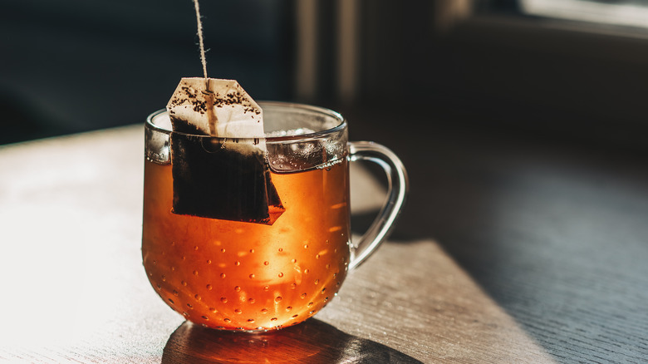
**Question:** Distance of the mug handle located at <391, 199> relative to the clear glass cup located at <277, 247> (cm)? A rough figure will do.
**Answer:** 8 centimetres

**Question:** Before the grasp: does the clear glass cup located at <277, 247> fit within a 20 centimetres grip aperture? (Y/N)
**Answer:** Y

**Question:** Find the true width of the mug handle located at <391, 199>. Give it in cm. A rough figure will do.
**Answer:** 3 centimetres

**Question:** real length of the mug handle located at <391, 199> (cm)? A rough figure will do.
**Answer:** 5 centimetres

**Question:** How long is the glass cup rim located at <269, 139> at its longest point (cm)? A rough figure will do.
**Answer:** 8 centimetres

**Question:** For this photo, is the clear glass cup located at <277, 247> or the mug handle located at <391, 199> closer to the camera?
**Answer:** the clear glass cup

